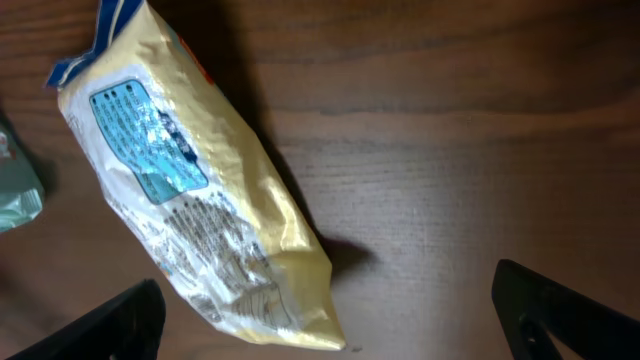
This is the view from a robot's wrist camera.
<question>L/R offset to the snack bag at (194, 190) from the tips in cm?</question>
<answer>left: 6.3 cm</answer>
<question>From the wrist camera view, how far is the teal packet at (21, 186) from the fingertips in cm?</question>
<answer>27.0 cm</answer>
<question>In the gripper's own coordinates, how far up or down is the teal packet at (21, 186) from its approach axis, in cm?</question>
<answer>down: 3.6 cm</answer>
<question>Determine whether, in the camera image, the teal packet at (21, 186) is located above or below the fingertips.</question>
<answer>above</answer>
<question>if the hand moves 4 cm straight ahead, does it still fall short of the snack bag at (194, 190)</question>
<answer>yes</answer>
